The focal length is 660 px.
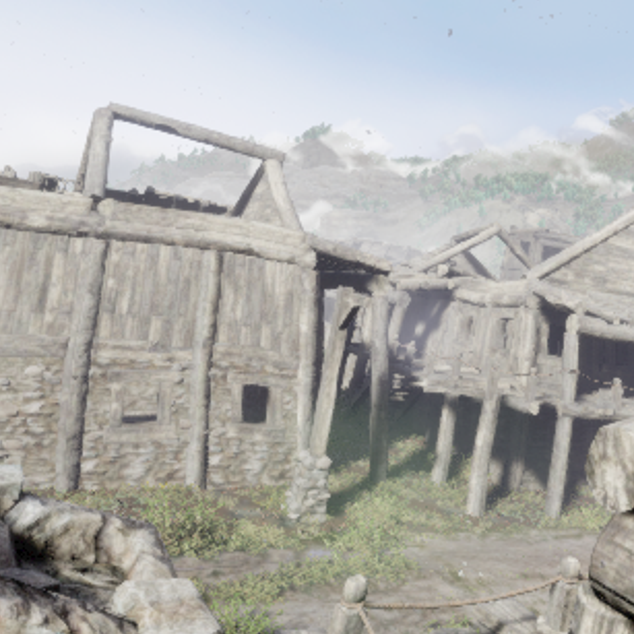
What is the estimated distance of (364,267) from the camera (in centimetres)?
1715

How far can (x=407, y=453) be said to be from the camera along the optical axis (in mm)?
20914

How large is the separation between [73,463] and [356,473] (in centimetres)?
661

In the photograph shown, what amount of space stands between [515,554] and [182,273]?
924 cm

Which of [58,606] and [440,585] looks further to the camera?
[440,585]

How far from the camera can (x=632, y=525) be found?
3.39 metres

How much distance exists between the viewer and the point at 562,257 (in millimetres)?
19651

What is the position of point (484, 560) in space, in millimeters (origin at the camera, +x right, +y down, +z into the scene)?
(3309, 4615, 13126)

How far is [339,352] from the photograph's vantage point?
14.6 m

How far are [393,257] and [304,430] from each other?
63.2 metres

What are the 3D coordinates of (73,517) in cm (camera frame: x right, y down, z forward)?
(-143, 118, 469)

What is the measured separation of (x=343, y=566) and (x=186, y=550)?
263 centimetres

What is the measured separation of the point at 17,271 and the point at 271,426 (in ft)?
20.6

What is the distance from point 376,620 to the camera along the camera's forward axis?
10.5 metres

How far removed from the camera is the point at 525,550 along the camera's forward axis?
13879 millimetres

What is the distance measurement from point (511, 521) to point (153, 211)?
10913 mm

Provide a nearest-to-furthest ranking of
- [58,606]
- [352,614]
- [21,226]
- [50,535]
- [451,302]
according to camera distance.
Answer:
[58,606] → [50,535] → [352,614] → [21,226] → [451,302]

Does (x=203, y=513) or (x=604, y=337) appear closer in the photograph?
(x=203, y=513)

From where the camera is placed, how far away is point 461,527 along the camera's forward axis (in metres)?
15.2

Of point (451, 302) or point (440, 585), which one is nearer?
point (440, 585)

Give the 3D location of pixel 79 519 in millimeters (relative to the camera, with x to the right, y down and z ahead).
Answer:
(-1394, 1202, 4711)

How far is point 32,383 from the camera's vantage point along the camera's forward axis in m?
14.7

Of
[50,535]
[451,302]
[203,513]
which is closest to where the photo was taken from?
[50,535]
